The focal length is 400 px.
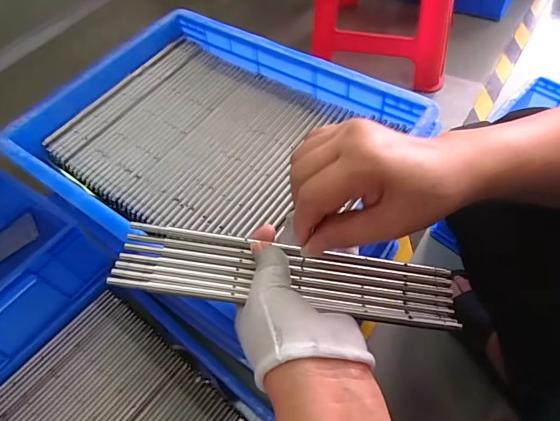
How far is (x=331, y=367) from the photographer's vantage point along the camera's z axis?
0.23 metres

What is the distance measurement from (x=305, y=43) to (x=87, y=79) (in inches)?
35.37

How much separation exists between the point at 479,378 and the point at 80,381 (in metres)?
0.63

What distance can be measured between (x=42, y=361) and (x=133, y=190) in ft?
1.23

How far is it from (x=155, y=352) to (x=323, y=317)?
48.3 centimetres

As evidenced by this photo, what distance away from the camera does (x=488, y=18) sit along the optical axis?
1.14 meters

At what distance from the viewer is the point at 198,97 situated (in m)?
0.53

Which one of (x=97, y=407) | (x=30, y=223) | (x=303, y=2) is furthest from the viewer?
(x=303, y=2)

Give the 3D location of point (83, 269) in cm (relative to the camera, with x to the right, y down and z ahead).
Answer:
(-31.9, 9.6, 67.5)

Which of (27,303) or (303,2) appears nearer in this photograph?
(27,303)

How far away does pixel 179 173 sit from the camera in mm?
470

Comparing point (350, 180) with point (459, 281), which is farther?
point (459, 281)

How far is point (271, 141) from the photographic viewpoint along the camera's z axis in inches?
18.85

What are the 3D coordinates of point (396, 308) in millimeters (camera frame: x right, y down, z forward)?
(87, 73, 296)

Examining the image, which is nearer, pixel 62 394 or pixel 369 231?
pixel 369 231

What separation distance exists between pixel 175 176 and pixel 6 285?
349 mm

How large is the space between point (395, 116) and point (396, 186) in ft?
0.83

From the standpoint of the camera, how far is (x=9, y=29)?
1.55 meters

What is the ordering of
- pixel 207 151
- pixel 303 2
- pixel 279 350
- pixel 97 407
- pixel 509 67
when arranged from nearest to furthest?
pixel 279 350 → pixel 207 151 → pixel 97 407 → pixel 509 67 → pixel 303 2

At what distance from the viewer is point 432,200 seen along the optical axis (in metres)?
0.24

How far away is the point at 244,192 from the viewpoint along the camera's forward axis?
44.8 cm

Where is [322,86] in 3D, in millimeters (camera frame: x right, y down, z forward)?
(53, -154, 497)

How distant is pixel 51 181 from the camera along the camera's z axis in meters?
0.42
